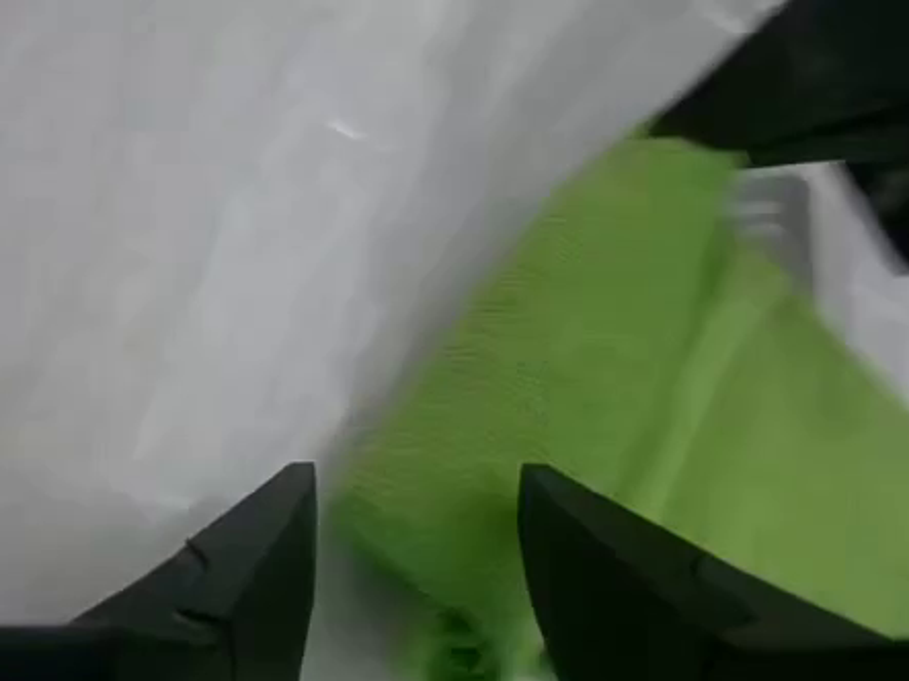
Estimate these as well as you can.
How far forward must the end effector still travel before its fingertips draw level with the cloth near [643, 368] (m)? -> 0.047
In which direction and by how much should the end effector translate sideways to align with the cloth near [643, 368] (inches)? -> right by 2.2
